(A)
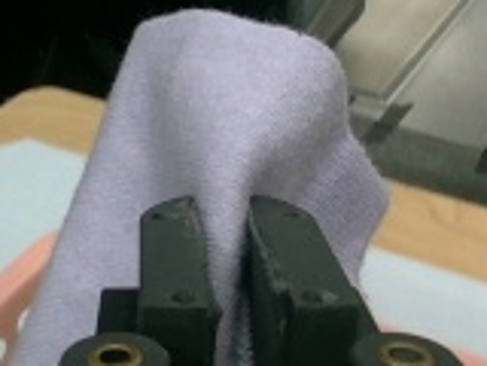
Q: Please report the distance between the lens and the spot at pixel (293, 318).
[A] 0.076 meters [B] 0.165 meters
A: [A] 0.076 meters
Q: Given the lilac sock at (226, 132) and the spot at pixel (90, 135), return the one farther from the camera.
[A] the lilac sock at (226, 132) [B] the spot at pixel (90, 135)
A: [B] the spot at pixel (90, 135)
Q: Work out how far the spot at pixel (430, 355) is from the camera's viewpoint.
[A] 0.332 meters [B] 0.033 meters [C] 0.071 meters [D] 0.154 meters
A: [C] 0.071 meters
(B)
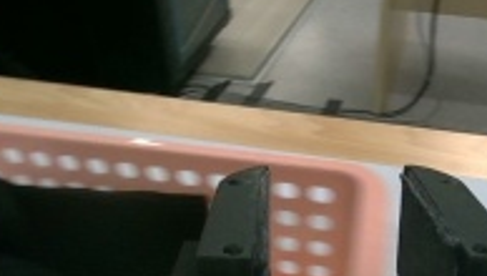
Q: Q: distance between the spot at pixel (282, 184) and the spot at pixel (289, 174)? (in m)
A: 0.006 meters
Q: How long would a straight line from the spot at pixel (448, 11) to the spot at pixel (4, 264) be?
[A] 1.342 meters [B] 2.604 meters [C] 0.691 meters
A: [A] 1.342 meters
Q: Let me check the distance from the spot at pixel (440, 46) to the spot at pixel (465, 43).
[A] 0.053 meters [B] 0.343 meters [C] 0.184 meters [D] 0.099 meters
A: [D] 0.099 meters
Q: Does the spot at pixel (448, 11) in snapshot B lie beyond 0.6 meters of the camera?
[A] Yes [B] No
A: [A] Yes
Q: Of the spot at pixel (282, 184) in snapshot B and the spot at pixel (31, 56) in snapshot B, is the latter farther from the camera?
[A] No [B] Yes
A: [B] Yes
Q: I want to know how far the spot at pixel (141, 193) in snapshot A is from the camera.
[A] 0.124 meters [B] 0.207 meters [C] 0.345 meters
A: [A] 0.124 meters
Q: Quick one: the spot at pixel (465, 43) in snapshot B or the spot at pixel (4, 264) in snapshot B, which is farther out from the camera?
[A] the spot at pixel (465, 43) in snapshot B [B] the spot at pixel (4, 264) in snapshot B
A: [A] the spot at pixel (465, 43) in snapshot B
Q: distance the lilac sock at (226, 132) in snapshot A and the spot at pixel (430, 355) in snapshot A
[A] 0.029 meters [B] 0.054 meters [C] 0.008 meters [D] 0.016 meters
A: [B] 0.054 meters
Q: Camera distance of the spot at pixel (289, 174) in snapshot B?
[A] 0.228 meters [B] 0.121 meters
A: [A] 0.228 meters
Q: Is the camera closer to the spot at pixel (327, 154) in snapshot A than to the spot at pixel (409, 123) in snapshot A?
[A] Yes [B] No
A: [A] Yes
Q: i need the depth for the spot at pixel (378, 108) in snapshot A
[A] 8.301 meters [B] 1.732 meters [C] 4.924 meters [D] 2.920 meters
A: [B] 1.732 meters
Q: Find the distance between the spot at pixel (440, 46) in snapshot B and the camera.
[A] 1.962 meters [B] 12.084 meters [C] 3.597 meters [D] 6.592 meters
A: [A] 1.962 meters
